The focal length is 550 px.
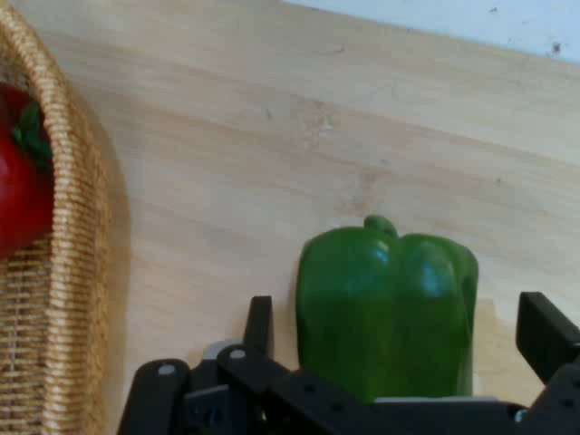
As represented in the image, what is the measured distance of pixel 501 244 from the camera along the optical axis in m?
0.23

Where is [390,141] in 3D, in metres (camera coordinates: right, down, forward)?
(0.046, -0.035, 0.254)

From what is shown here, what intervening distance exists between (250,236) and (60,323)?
0.323 ft

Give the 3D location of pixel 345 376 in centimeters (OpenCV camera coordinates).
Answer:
(1.8, 5.1, 17.6)

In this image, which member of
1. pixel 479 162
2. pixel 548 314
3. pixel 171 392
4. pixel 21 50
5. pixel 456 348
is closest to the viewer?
pixel 171 392

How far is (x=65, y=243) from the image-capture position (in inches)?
7.44

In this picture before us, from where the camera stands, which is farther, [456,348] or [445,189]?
[445,189]

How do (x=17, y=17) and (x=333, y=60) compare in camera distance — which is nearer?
(x=17, y=17)

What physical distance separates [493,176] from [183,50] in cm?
16.7

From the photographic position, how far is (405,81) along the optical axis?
259 mm

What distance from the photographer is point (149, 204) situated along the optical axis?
273mm

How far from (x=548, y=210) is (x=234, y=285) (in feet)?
0.46

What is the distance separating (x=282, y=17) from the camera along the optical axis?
282mm

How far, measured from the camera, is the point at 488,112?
24.7 cm

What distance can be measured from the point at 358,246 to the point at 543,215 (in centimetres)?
9.9

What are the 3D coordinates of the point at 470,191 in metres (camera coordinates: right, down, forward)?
(0.079, -0.011, 0.241)

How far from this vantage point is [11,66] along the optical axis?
0.26m

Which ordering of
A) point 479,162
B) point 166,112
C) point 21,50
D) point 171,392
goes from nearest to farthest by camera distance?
1. point 171,392
2. point 21,50
3. point 479,162
4. point 166,112

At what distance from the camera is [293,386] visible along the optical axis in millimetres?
109

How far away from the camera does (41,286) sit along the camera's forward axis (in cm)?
26.5

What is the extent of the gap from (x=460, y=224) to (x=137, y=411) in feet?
0.56

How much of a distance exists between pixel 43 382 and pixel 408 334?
17.4cm

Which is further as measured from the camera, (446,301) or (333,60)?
(333,60)
